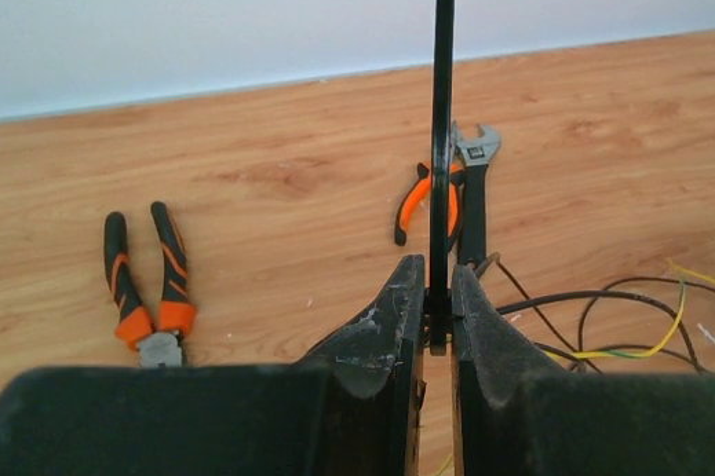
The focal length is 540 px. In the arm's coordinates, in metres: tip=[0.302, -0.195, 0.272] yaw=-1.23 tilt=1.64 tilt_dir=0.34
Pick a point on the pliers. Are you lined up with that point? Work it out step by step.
Pliers: pixel (159, 343)
Going straight down, the gripper lands at: (435, 274)
Gap right in the image ≈ -0.195 m
Gap up in the image ≈ 0.100 m, ignoring height (the point only appears below the landing spot because of the viewpoint)
Image right, in the arm's axes = (cos(yaw), sin(yaw)) = (cos(-1.23), sin(-1.23)) = (0.334, -0.942)
Image up, in the arm's axes = (-sin(yaw), cos(yaw)) = (0.942, 0.334)
Move = gap right · image right + gap up · image up = -0.195 · (0.334, -0.942) + 0.100 · (0.942, 0.334) = (0.029, 0.217) m
New position = tip + move = (0.302, -0.195) + (0.029, 0.217) = (0.331, 0.022) m
Distance to move = √(0.029² + 0.217²) = 0.219 m
Lined up (within 0.02 m)? 0.219 ≥ 0.02, so no
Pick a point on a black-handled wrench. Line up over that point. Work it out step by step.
Black-handled wrench: pixel (477, 153)
Going straight down, the gripper lands at: (435, 274)
Gap right in the image ≈ 0.040 m
Gap up in the image ≈ 0.325 m
Image right, in the arm's axes = (cos(yaw), sin(yaw)) = (cos(-1.23), sin(-1.23)) = (0.334, -0.942)
Image up, in the arm's axes = (-sin(yaw), cos(yaw)) = (0.942, 0.334)
Move = gap right · image right + gap up · image up = 0.040 · (0.334, -0.942) + 0.325 · (0.942, 0.334) = (0.320, 0.071) m
New position = tip + move = (0.302, -0.195) + (0.320, 0.071) = (0.622, -0.124) m
Distance to move = √(0.320² + 0.071²) = 0.328 m
Lined up already (within 0.02 m)? 0.328 ≥ 0.02, so no
